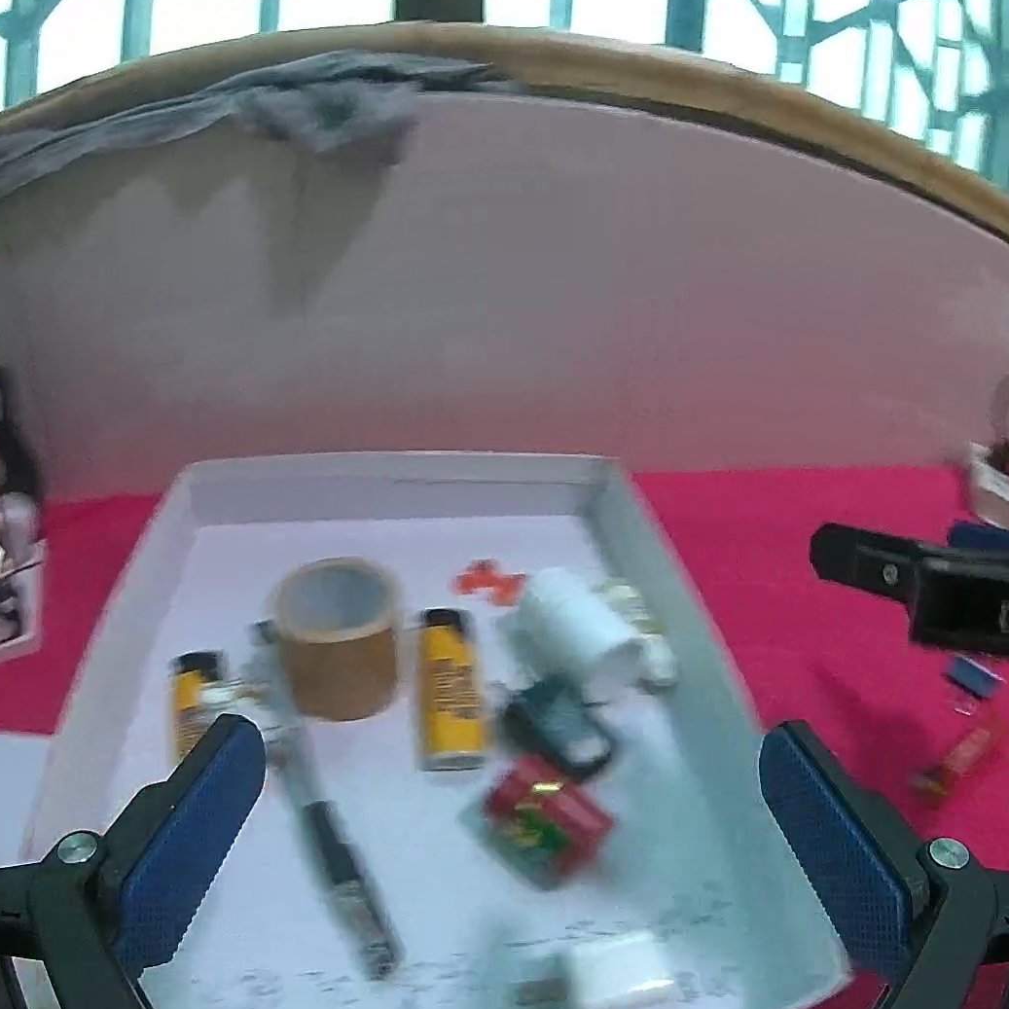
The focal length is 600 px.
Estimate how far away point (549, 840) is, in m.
0.181
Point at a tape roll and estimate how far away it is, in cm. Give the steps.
Pixel: (337, 612)
Opposite edges: (336, 558), (336, 720)
Size in pixels = 720 - 558 = 162 px
Real size ≈ 6.6 cm
Distance from the camera = focal length × real size / size in pixels = 600 × 6.6 / 162 = 24.4 cm
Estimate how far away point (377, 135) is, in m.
0.241
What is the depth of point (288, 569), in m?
0.307
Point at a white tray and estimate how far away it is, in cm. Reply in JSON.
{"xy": [267, 1003], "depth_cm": 14.1}
